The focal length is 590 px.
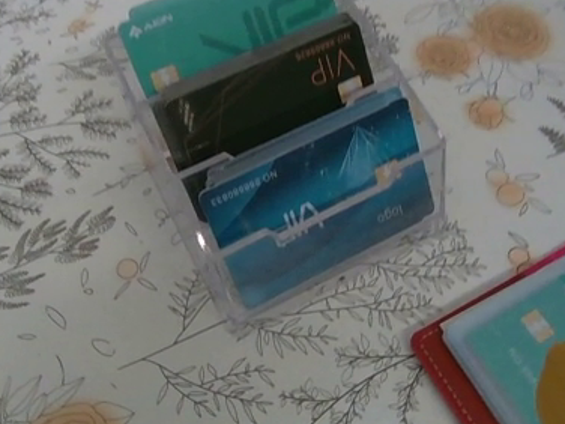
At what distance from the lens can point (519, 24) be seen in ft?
1.045

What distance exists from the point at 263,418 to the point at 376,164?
0.108 meters

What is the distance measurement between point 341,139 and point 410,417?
0.108m

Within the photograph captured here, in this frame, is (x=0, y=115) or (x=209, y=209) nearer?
(x=209, y=209)

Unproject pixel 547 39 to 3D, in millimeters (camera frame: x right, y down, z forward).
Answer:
(140, -91, 315)

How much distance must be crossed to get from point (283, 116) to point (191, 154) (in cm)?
4.0

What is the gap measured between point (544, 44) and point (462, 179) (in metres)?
0.098

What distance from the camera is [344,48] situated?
23.9 centimetres

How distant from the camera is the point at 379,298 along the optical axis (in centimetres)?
25.4

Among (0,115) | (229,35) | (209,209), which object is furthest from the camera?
(0,115)

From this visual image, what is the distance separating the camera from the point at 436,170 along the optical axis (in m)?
0.239

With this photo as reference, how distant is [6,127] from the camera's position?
0.287 metres

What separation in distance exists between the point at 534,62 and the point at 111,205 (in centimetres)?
22.5

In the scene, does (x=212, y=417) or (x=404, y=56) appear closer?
(x=212, y=417)

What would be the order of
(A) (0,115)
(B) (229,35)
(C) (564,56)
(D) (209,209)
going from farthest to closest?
(C) (564,56) → (A) (0,115) → (B) (229,35) → (D) (209,209)

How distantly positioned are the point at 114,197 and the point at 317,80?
0.108 m

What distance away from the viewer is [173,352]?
0.242 metres

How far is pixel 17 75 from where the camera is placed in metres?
0.300

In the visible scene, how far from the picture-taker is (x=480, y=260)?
0.262 m

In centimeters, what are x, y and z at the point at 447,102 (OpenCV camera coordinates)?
(8.1, -5.4, 29.6)

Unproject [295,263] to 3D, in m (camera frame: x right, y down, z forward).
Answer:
(0.005, 0.020, 0.237)

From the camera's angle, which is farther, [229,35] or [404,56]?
[404,56]

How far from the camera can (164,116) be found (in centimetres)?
22.1
